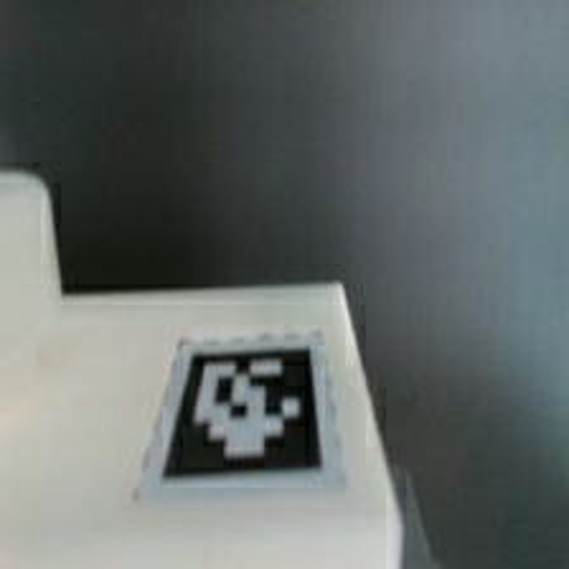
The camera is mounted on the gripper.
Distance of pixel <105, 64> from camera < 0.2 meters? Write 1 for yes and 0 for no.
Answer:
1
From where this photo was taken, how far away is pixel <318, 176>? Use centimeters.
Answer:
11.8 centimeters
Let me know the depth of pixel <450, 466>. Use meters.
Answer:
0.144 meters
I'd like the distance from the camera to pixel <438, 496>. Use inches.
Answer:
5.8 inches
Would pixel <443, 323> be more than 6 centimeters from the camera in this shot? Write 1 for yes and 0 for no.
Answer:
1
